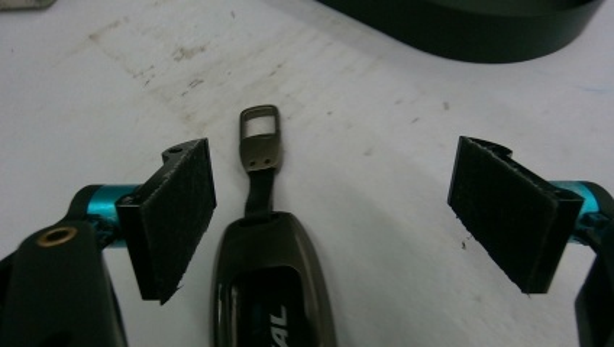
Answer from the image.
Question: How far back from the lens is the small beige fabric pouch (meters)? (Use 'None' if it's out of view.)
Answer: None

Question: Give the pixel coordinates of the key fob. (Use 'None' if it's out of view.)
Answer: 271,297

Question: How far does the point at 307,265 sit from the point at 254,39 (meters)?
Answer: 0.159 meters

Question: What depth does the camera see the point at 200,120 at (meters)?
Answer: 0.168 meters

